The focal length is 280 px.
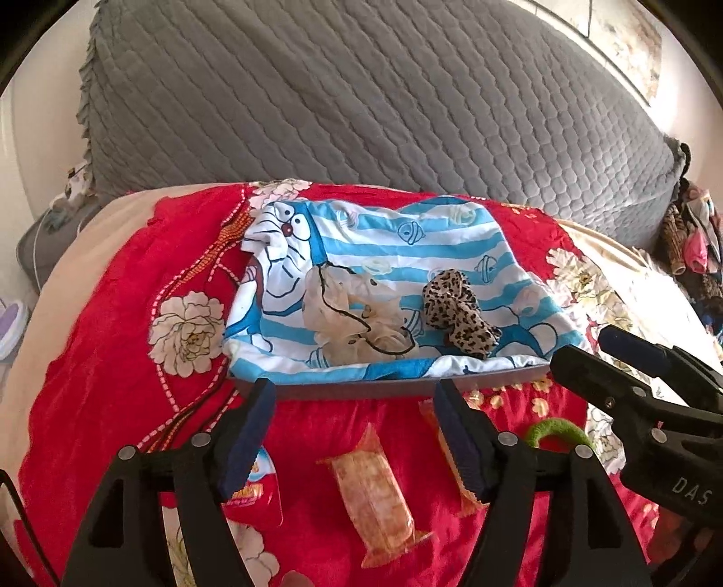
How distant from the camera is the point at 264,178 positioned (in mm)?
496

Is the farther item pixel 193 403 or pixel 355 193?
pixel 355 193

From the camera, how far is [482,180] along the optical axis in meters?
0.54

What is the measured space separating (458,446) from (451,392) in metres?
0.03

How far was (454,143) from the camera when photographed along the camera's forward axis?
0.49 meters

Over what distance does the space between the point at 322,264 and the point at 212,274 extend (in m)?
0.14

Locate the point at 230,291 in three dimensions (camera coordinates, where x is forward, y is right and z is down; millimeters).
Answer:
(275, -135, -19)

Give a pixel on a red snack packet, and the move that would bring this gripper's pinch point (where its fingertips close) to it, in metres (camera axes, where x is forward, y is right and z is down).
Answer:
(255, 492), offset (0.012, -0.065, 0.083)

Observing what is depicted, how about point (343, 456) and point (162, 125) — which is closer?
point (343, 456)

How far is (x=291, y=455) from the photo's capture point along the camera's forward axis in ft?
0.62

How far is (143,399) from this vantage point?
0.18m

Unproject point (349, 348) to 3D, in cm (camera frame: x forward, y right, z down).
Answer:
(22.1, -0.6, 3.1)

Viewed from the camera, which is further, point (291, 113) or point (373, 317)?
point (291, 113)

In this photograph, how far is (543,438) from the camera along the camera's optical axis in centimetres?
19.6

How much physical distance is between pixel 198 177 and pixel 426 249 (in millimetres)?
476

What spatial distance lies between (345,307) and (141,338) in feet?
0.67

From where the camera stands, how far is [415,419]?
0.701 ft

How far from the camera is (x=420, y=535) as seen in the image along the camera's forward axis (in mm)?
144
